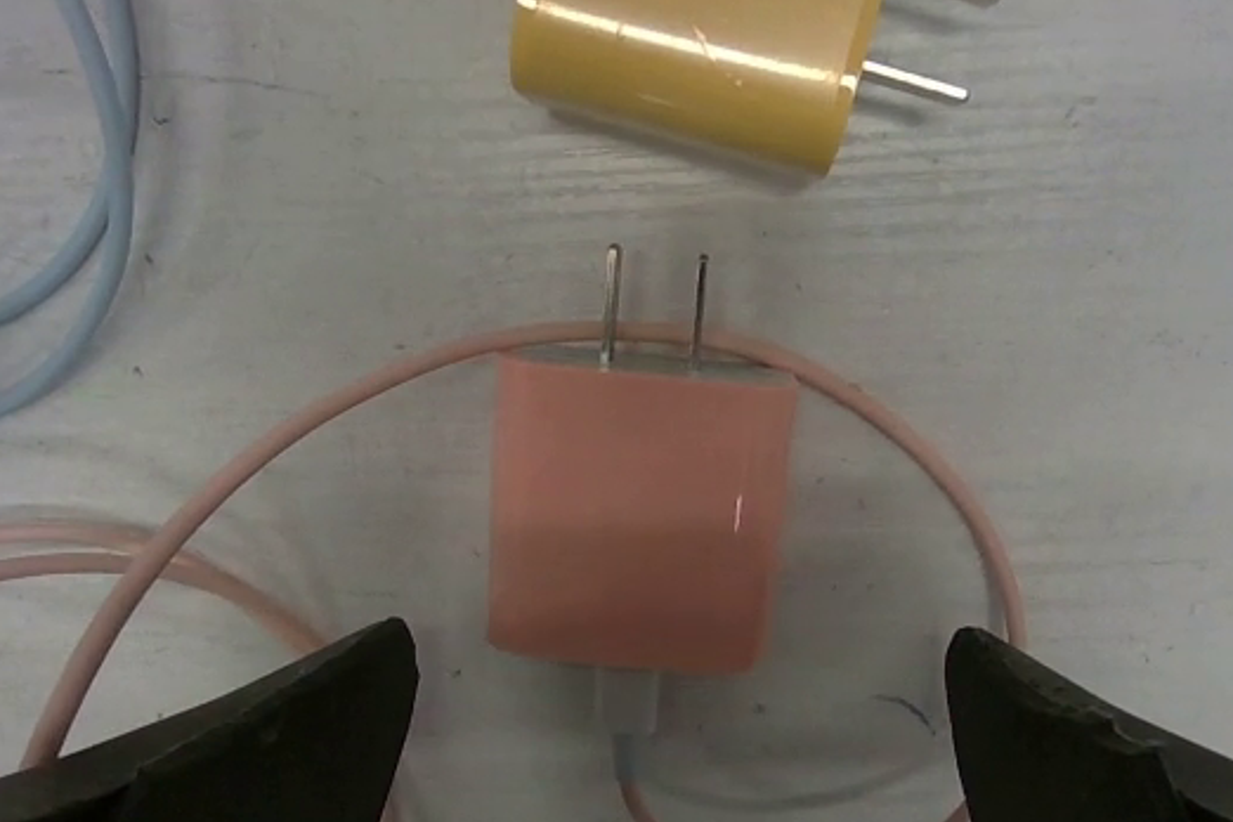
Grasp planning: width of the pink socket? -> Approximately 1.6 inches.
What's the depth to the plug at (745,60)? -> About 4.3 inches from the camera.
